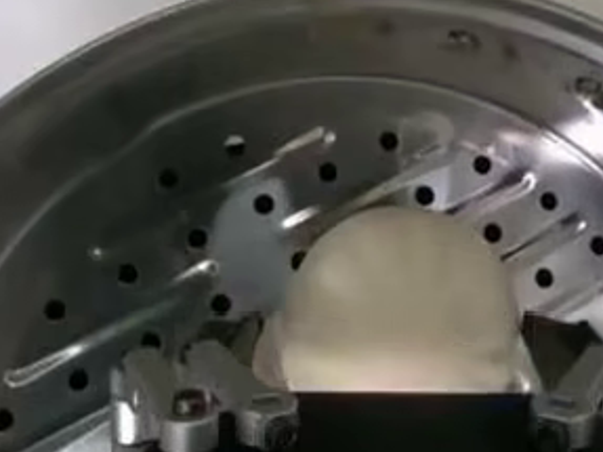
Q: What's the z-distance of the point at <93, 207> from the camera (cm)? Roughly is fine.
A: 23 centimetres
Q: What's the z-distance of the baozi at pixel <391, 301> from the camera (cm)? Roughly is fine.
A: 22 centimetres
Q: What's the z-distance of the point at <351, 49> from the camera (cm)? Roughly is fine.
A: 21 centimetres
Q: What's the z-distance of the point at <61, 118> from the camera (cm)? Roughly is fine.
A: 17 centimetres
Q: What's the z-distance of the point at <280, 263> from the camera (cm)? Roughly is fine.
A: 24 centimetres
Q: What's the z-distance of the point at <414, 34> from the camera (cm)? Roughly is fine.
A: 20 centimetres
